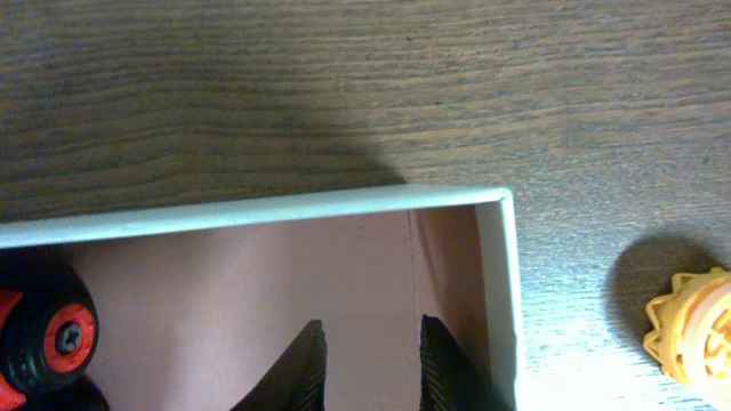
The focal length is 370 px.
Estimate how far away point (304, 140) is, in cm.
14.5
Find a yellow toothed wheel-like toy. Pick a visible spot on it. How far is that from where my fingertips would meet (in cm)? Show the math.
Where the fingertips would meet: at (361, 340), depth ≈ 9.5 cm
Yellow toothed wheel-like toy: at (696, 325), depth ≈ 13.1 cm
Forward = object depth − fingertip depth = 13.1 − 9.5 = 3.6 cm
Right of the fingertips ≈ 11.9 cm
Down from the fingertips ≈ 0.9 cm
Total distance = √(forward² + right² + down²) = √(3.6² + 11.9² + 0.9²) = 12.5 cm
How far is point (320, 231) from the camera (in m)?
0.145
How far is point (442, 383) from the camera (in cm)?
6.6
